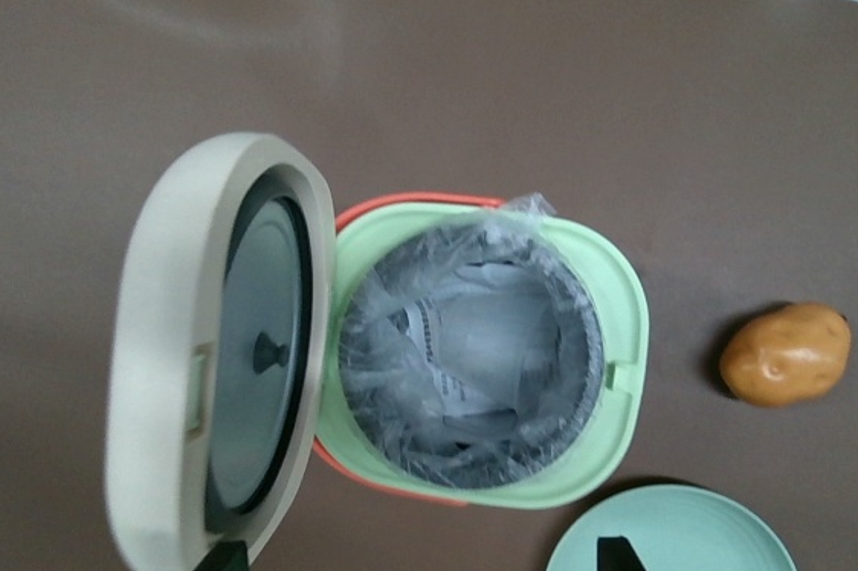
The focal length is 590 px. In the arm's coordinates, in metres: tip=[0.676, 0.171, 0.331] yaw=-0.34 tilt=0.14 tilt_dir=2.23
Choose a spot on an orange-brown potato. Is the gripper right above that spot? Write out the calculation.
Orange-brown potato: pixel (787, 356)
Going straight down, the gripper lands at: (485, 418)
Error right in the picture ≈ 0.197 m
Error up in the picture ≈ 0.018 m
Picture right, in the arm's axes = (cos(yaw), sin(yaw)) = (cos(-0.34), sin(-0.34)) = (0.943, -0.333)
Picture up, in the arm's axes = (-sin(yaw), cos(yaw)) = (0.333, 0.943)
Move = error right × picture right + error up × picture up = 0.197 × (0.943, -0.333) + 0.018 × (0.333, 0.943) = (0.192, -0.049) m
New position = tip + move = (0.676, 0.171) + (0.192, -0.049) = (0.868, 0.122) m
Length of the move = √(0.192² + (-0.049)²) = 0.198 m
Lined up (within 0.02 m)? 0.198 ≥ 0.02, so no
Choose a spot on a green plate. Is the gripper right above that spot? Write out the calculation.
Green plate: pixel (709, 551)
Going straight down, the gripper lands at: (485, 418)
Error right in the picture ≈ 0.159 m
Error up in the picture ≈ -0.140 m
Picture right, in the arm's axes = (cos(yaw), sin(yaw)) = (cos(-0.34), sin(-0.34)) = (0.943, -0.333)
Picture up, in the arm's axes = (-sin(yaw), cos(yaw)) = (0.333, 0.943)
Move = error right × picture right + error up × picture up = 0.159 × (0.943, -0.333) + (-0.140) × (0.333, 0.943) = (0.103, -0.185) m
New position = tip + move = (0.676, 0.171) + (0.103, -0.185) = (0.779, -0.014) m
Length of the move = √(0.103² + (-0.185)²) = 0.212 m
Lined up (within 0.02 m)? 0.212 ≥ 0.02, so no
